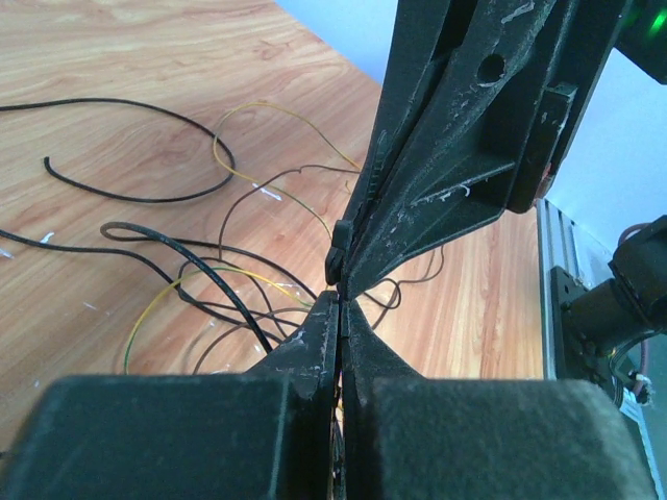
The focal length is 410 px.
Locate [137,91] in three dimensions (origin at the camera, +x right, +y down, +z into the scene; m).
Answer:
(-0.164, -0.132, 0.326)

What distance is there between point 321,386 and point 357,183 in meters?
0.079

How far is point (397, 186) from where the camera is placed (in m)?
0.127

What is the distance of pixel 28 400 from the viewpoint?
169 millimetres

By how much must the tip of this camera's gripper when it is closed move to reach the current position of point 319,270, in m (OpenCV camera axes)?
(-0.015, -0.006, 0.158)

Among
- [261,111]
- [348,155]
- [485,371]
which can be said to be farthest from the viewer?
[348,155]

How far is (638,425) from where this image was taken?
0.405 m

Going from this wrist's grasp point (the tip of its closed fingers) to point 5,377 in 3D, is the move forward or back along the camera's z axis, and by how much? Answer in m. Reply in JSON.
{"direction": "forward", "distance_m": 0.021}

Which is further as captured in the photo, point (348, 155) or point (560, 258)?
point (560, 258)

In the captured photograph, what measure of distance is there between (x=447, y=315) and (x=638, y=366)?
1.004ft

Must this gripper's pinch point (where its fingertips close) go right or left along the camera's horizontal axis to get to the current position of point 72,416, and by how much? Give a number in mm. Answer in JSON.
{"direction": "left", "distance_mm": 20}

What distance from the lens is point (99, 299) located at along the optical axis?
0.689 ft

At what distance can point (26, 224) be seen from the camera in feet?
0.704

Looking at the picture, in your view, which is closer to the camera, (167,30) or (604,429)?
(604,429)

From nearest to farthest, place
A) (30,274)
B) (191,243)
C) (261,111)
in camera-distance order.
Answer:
1. (30,274)
2. (191,243)
3. (261,111)

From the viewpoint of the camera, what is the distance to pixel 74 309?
0.658ft

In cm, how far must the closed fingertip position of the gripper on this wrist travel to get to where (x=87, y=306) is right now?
13.9

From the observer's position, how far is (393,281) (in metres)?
0.347

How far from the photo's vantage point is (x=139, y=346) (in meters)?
0.206

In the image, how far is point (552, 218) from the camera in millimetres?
662

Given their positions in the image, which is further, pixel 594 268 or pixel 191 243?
pixel 594 268

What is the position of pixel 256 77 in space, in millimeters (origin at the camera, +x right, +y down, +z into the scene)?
(-90, -191, 440)

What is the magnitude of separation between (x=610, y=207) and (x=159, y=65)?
2.280ft

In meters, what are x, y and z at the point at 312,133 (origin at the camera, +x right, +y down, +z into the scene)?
(-0.029, -0.126, 0.426)

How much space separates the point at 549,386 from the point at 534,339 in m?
0.415

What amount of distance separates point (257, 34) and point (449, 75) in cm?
46.7

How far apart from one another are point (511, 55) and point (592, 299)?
38.7cm
